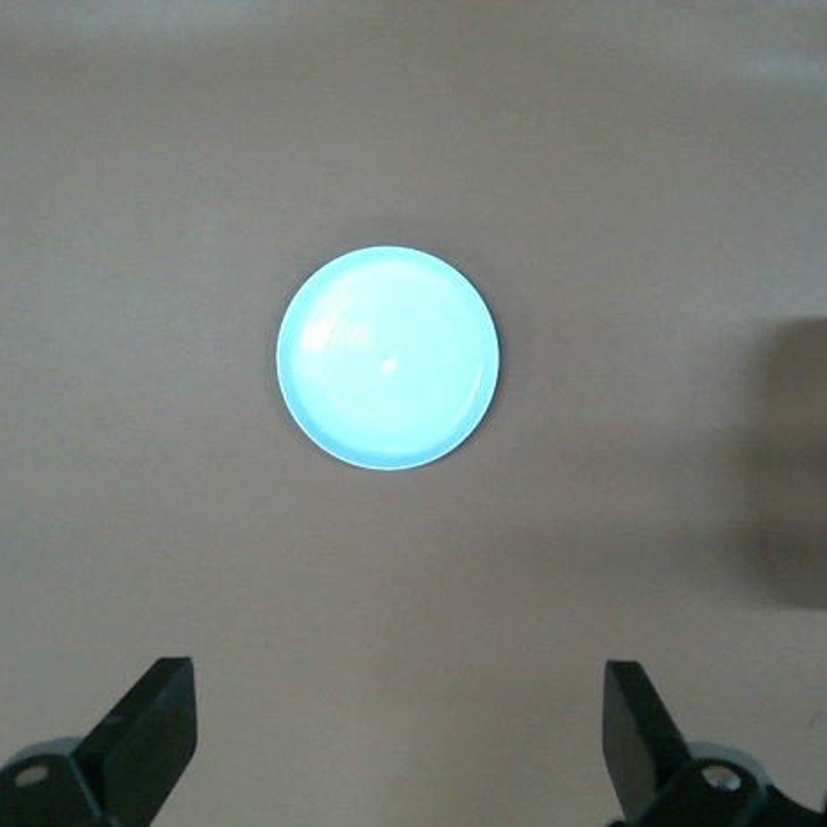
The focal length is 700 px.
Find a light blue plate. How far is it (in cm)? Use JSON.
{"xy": [387, 339], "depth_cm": 58.9}
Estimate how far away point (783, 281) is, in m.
0.589
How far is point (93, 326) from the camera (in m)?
0.597
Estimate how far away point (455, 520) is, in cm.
60.9
